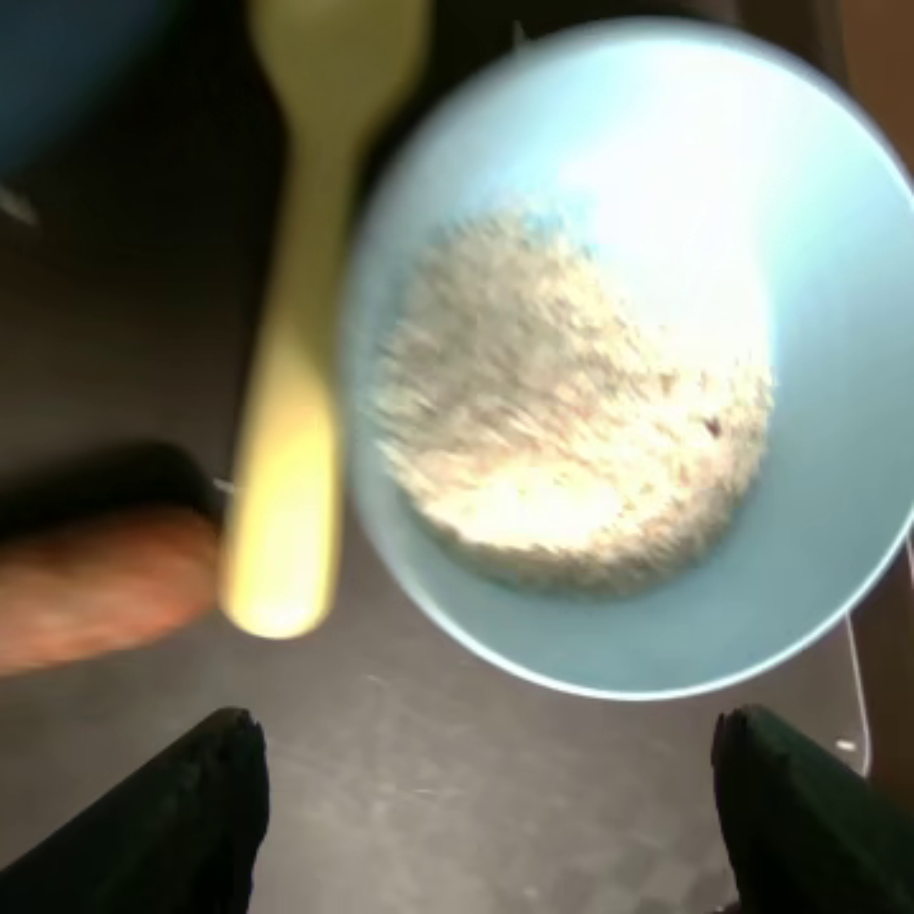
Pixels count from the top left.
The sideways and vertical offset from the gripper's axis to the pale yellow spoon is 2.8 cm left and 7.4 cm up.
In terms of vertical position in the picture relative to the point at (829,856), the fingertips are further up.
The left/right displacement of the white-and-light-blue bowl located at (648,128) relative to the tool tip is 3.3 cm right.
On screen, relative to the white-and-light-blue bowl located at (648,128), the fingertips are lower.
